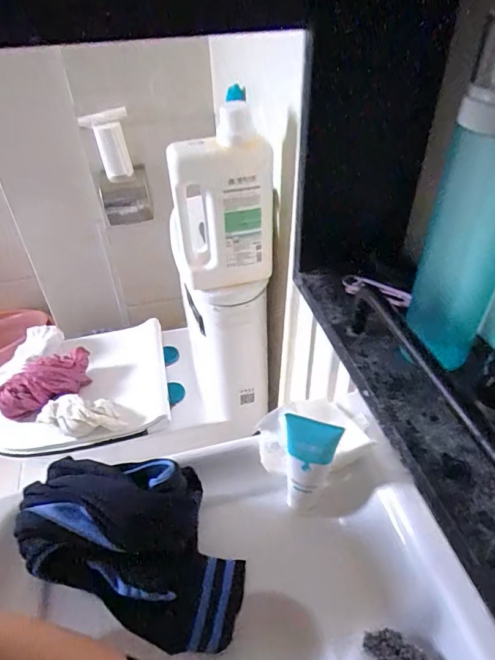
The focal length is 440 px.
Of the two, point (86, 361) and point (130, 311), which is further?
point (130, 311)

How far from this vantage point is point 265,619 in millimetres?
478

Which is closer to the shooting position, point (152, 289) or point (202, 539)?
point (202, 539)

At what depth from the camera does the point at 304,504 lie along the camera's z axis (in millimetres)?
537

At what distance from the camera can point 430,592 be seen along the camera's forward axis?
43.2 centimetres

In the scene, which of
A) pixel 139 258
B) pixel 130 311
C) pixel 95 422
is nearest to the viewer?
pixel 95 422

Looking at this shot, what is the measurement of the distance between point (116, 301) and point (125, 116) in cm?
64.8

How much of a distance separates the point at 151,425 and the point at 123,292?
2.426ft

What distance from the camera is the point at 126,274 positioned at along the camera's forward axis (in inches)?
61.37

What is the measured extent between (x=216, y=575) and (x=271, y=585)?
6.3cm

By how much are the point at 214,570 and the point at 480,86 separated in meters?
0.497

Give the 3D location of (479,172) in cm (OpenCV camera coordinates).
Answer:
(12.0, -8.1, 22.7)

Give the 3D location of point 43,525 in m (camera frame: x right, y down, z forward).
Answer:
(-0.200, 0.192, 0.434)

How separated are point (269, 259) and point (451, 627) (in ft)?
1.859

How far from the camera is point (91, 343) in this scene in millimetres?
1194

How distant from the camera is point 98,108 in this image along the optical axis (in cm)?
121.5

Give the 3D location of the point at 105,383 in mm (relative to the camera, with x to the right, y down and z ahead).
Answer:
(-363, 137, 1132)

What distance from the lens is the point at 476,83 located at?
0.671ft

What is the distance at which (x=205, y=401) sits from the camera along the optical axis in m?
1.070

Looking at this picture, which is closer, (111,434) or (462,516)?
(462,516)

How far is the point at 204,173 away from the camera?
25.95 inches

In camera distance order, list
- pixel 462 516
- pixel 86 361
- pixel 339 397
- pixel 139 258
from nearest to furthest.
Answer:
1. pixel 462 516
2. pixel 339 397
3. pixel 86 361
4. pixel 139 258

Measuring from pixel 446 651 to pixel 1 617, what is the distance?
377 mm
